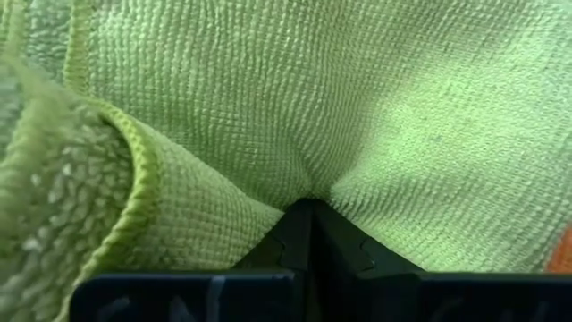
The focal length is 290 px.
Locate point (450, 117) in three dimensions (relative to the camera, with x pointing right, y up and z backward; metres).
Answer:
(0.066, 0.018, -0.116)

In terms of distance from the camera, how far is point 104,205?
6.7 cm

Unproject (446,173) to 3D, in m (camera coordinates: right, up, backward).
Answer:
(0.061, -0.004, -0.110)

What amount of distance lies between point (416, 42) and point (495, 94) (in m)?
0.04

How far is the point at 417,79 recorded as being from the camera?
122 mm

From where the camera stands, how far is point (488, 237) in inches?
4.17

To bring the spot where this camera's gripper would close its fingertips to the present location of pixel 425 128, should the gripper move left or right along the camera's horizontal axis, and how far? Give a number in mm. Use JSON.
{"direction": "right", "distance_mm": 46}

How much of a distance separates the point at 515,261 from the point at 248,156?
105mm

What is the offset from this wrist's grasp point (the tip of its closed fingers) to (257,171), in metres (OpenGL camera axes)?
(-0.022, 0.016, -0.006)

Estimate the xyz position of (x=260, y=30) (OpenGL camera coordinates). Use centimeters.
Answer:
(-1.0, 5.0, -10.9)

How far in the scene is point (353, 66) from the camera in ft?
0.40

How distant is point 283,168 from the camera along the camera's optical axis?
0.386 feet

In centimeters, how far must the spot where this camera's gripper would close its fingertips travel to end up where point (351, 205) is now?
1.7

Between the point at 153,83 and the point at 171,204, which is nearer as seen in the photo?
the point at 171,204

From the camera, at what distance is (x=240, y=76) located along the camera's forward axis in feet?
0.36

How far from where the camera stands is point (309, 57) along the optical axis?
11.2 cm

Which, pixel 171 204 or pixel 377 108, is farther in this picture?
pixel 377 108

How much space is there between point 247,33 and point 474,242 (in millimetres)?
116

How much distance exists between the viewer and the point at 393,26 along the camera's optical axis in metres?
0.12

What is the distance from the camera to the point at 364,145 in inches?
4.88

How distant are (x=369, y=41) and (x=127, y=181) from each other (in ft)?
0.34

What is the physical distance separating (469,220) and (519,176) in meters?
0.02
